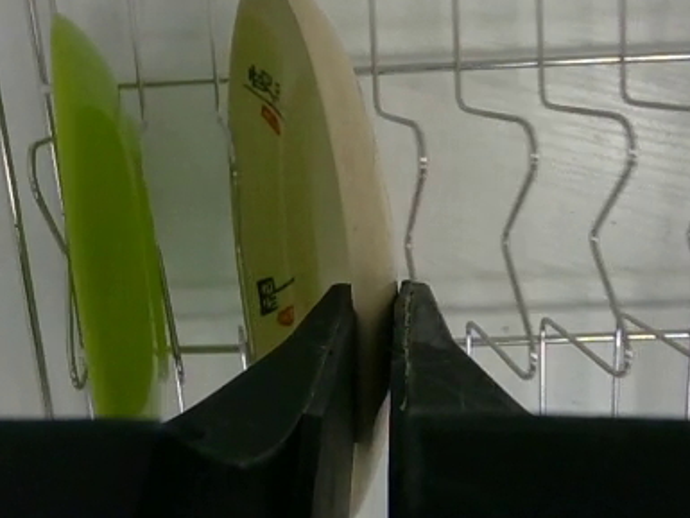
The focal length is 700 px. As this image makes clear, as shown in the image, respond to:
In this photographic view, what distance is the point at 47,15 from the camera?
28.9cm

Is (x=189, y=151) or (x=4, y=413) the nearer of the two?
(x=189, y=151)

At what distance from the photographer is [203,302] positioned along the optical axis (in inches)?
12.42

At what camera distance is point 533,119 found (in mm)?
277

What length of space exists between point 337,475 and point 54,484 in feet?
0.263

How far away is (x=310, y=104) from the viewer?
0.153 metres

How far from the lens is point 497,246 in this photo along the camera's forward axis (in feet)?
0.960

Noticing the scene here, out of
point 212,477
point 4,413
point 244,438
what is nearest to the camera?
point 212,477

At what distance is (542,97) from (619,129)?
0.034 metres

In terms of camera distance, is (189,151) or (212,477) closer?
(212,477)

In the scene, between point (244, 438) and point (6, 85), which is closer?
point (244, 438)

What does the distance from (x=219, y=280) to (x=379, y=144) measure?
3.61 inches

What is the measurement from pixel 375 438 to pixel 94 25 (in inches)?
8.96

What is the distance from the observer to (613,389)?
0.303 m

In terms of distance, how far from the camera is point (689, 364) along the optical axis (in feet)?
0.976

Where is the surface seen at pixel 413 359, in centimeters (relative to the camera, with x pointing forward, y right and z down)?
(10.0, 1.0, 1.4)

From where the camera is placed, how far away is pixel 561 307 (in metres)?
0.296

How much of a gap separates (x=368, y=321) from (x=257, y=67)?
0.087 metres

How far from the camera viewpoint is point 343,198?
13.6 cm

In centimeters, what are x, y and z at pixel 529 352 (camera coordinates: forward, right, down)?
(30.4, 8.0, 3.9)

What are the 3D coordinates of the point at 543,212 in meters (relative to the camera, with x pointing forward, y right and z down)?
(0.286, 0.082, -0.020)

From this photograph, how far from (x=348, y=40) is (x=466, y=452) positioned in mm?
263

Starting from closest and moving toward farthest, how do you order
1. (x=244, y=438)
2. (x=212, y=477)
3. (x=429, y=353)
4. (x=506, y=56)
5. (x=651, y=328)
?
(x=212, y=477), (x=244, y=438), (x=429, y=353), (x=506, y=56), (x=651, y=328)
